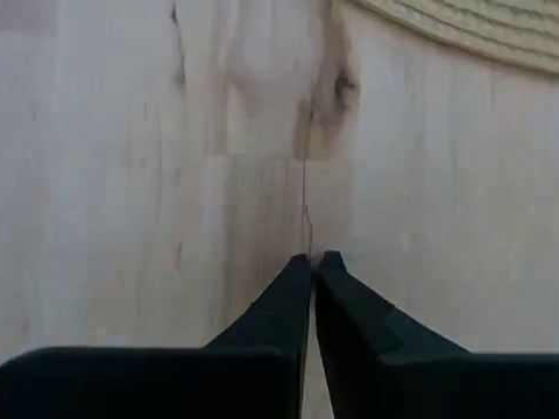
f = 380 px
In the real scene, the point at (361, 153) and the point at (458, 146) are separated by 2.9 cm, point to point.
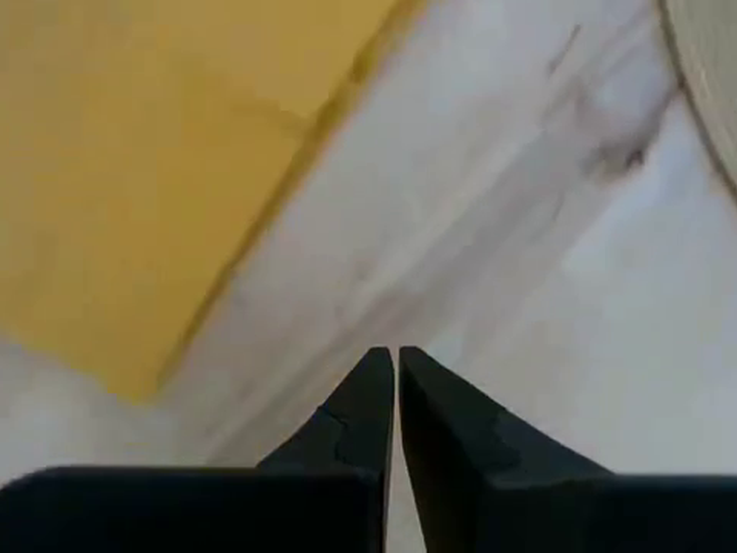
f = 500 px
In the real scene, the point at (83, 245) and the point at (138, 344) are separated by 3.4 cm, point to point.
